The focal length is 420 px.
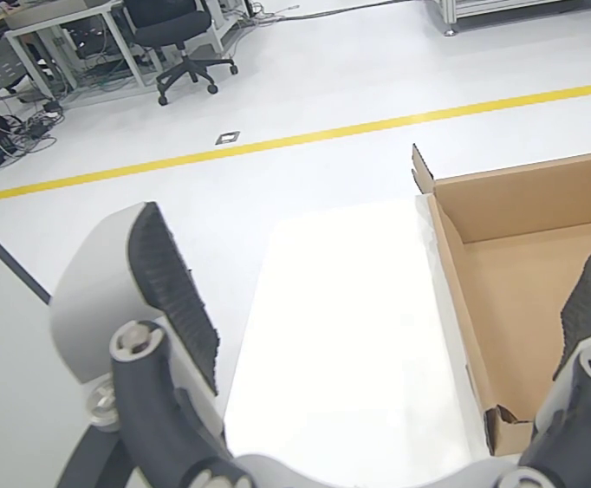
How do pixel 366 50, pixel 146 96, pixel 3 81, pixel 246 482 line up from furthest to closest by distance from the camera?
1. pixel 3 81
2. pixel 146 96
3. pixel 366 50
4. pixel 246 482

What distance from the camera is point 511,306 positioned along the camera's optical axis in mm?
334

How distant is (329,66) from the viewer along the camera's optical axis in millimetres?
2823

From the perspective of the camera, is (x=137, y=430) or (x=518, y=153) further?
(x=518, y=153)

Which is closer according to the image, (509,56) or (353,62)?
(509,56)

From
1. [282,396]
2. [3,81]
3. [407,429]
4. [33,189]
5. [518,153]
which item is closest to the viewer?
[407,429]

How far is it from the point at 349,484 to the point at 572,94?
2236 millimetres

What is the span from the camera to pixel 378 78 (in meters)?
2.492

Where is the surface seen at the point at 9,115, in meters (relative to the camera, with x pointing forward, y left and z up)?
(3.558, 2.258, 1.017)

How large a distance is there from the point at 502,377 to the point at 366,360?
0.111 metres

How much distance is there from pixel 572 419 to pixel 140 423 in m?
0.076

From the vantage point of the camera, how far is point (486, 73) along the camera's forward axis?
2.193 m

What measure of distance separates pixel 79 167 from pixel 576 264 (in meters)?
2.805

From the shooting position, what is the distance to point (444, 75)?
230.4cm

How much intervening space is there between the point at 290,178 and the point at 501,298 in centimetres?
163.1

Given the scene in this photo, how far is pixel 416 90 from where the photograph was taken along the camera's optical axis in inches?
88.72

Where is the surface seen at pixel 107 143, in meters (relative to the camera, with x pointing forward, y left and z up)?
(2.812, 1.181, 0.640)

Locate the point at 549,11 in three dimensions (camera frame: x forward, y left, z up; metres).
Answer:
(2.644, -1.837, 1.707)

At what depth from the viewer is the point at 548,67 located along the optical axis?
207.1cm

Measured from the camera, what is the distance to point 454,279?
0.963 ft

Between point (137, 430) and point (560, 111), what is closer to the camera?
point (137, 430)

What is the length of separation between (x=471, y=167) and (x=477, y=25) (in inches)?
69.87

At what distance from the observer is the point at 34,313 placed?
607 mm
